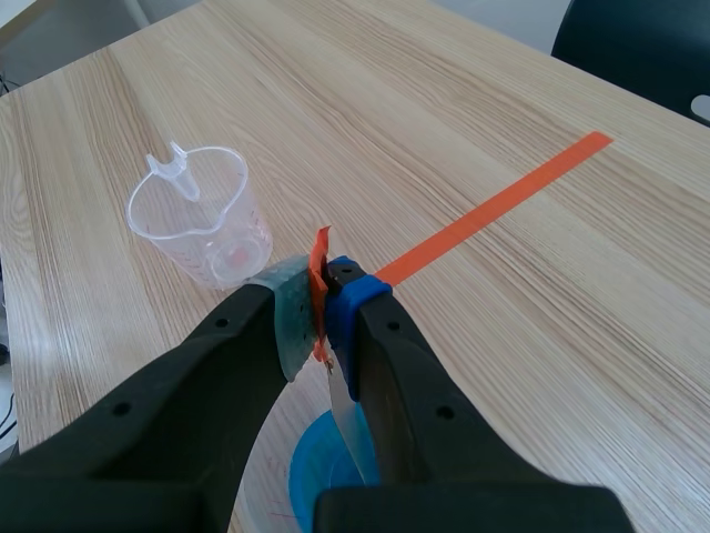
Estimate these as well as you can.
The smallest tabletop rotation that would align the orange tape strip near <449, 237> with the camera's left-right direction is 31 deg.
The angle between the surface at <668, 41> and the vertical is 25 deg.
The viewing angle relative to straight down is 36 deg.
